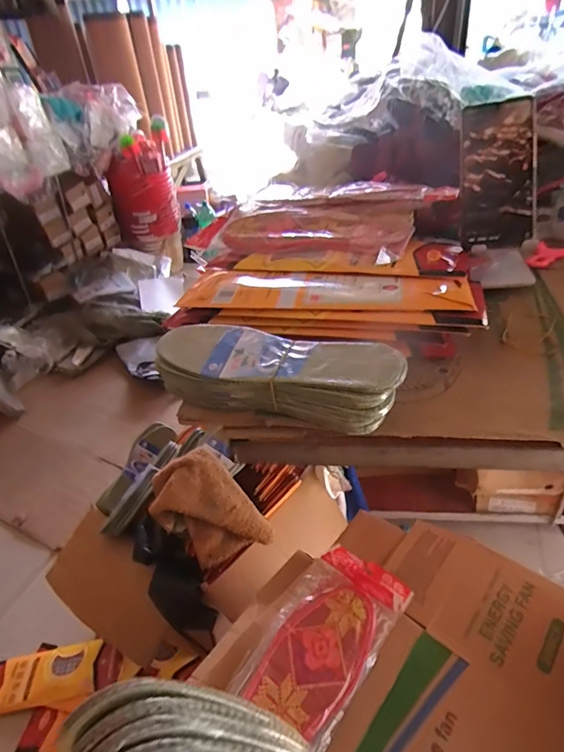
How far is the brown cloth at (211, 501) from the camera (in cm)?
75.2
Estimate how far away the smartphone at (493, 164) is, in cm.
48.8
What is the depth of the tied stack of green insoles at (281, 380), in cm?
39.5
